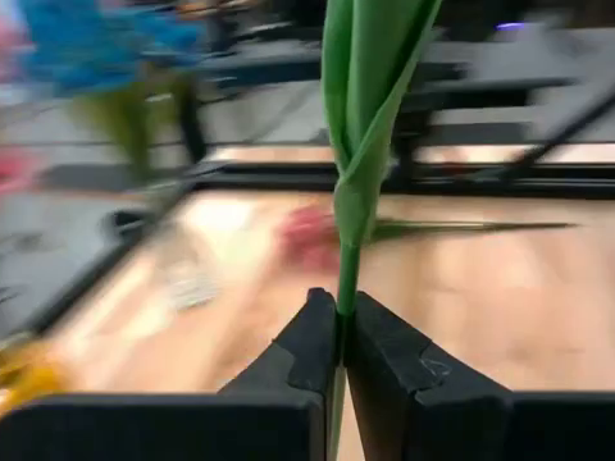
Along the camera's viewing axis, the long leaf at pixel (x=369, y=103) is 7.3 cm out.
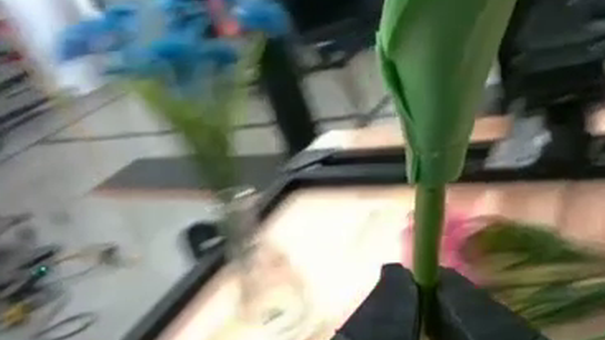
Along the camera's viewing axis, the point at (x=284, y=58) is 157.9 cm out.
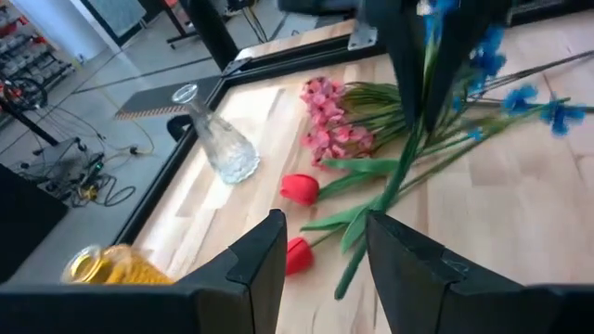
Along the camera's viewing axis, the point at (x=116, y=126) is 300.9 cm out.
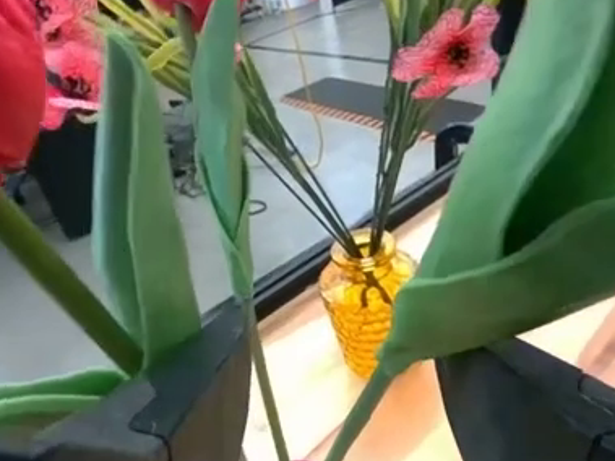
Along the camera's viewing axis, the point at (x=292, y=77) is 396.4 cm out.
